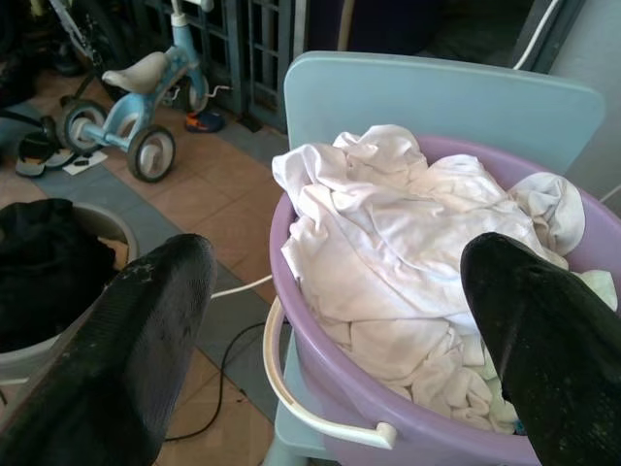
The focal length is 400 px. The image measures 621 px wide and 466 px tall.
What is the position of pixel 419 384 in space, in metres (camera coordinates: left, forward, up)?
(-0.080, 0.295, -0.114)

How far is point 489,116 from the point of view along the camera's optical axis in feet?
1.58

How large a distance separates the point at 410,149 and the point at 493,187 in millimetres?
95

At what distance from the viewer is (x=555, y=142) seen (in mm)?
492

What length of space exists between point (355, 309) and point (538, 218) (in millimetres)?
237

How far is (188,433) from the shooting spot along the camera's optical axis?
0.80m

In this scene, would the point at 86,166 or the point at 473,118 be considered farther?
the point at 86,166

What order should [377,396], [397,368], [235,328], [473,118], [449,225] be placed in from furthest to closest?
[235,328] > [473,118] > [449,225] > [397,368] > [377,396]

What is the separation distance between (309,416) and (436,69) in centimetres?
39.3

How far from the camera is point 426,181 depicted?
426mm

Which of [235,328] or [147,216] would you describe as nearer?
[235,328]

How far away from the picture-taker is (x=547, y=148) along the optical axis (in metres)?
0.50

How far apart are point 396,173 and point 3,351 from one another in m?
0.60

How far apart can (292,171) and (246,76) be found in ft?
3.83

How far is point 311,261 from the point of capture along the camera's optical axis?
0.32 metres

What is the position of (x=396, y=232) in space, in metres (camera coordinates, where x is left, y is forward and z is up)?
(-0.071, 0.338, 0.000)

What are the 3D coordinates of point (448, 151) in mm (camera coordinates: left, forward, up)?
(-157, 456, 93)

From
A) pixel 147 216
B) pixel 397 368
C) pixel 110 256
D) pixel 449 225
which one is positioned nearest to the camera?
pixel 397 368

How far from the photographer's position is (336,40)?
4.744 feet

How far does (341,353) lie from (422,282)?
0.366 feet

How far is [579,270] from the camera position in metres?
0.39

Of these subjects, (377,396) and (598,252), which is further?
(598,252)

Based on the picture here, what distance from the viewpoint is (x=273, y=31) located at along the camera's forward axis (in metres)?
1.25
